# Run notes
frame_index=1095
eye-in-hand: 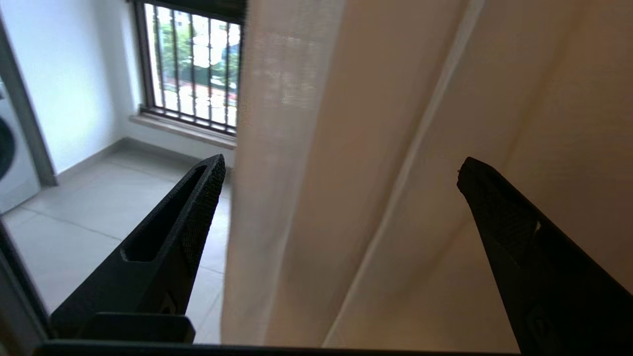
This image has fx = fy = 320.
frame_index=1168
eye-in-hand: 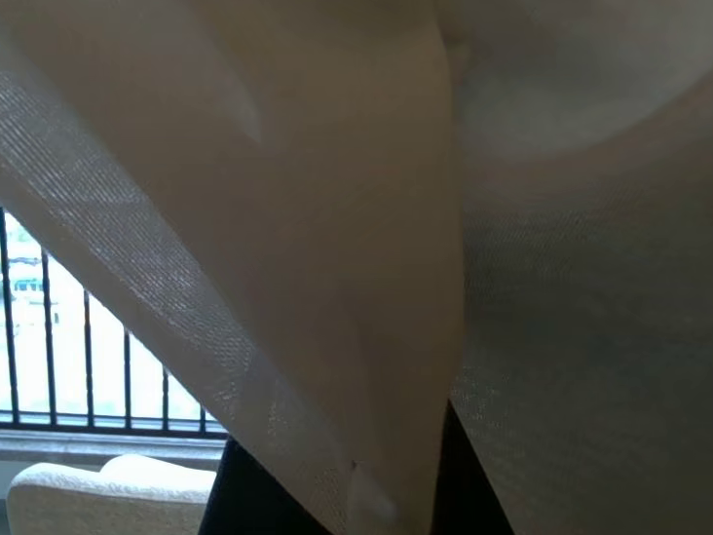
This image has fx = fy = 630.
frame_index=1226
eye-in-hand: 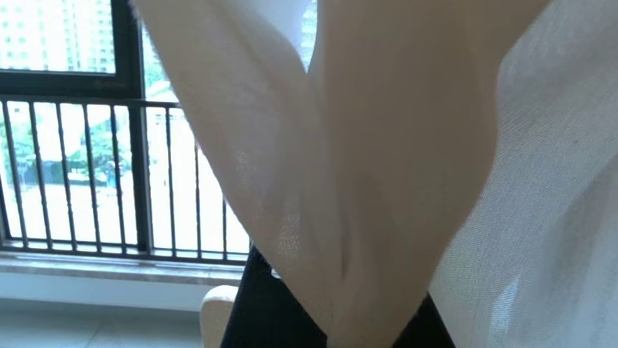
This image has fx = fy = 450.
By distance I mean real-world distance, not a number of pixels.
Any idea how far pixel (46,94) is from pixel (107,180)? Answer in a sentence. The vector from pixel (46,94) to pixel (107,180) has a length of 1.5 feet.
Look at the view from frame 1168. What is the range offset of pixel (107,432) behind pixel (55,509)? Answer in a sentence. Compared with pixel (55,509), pixel (107,432) is farther from the lens by 3.3 feet.
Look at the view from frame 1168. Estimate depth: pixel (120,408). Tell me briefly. Pixel (120,408) appears at a camera distance of 6.7 feet.
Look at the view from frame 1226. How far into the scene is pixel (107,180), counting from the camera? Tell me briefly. From the lens, pixel (107,180) is about 6.7 feet away.
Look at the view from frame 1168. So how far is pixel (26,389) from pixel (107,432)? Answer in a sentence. The vector from pixel (26,389) to pixel (107,432) has a length of 1.0 feet.
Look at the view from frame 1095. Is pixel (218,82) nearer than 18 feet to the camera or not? Yep.
